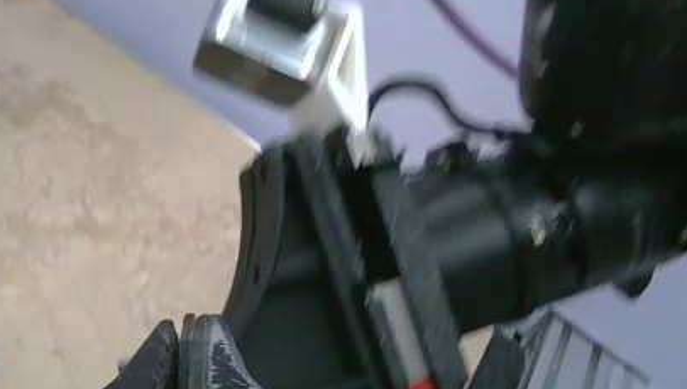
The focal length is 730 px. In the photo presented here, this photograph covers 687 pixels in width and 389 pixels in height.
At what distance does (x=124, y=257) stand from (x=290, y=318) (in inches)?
11.82

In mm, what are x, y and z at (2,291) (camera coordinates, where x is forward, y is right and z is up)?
(416, -207, -59)

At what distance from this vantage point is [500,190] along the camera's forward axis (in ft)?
0.790

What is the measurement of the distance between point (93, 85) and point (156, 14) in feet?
0.485

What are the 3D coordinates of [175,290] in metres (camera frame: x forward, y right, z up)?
(0.489, -0.116, -0.066)

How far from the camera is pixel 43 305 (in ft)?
1.391

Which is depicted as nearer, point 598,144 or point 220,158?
point 598,144

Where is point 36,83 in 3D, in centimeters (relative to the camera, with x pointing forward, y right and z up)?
(58.7, -26.1, 9.4)

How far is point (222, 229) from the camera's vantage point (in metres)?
0.563

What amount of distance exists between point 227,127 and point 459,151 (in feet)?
1.492

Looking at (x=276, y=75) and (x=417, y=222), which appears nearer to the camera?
(x=417, y=222)

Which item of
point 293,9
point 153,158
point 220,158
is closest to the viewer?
point 293,9

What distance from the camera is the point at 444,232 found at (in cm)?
23.0

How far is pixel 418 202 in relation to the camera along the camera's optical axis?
234 millimetres

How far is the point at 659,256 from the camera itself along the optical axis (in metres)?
0.263

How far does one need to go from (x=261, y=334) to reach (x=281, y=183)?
0.046 metres

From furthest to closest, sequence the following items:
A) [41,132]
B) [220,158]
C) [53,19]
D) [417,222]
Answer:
[53,19] > [220,158] > [41,132] > [417,222]

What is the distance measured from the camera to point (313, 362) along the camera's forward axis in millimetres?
219

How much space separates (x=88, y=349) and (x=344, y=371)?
0.252m

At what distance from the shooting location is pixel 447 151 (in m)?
0.252

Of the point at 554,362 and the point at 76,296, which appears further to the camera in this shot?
the point at 554,362

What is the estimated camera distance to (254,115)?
0.724 metres

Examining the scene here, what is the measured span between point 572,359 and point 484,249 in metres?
0.463
